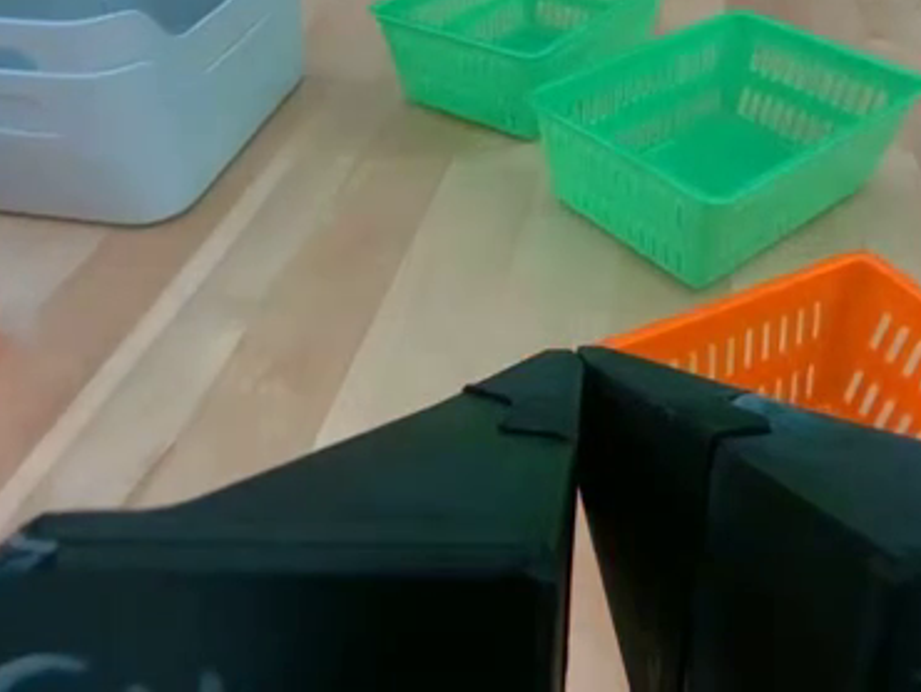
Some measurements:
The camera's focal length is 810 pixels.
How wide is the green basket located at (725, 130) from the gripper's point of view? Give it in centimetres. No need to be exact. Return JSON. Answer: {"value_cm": 18}
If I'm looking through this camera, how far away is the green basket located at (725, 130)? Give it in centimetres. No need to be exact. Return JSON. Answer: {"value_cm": 46}
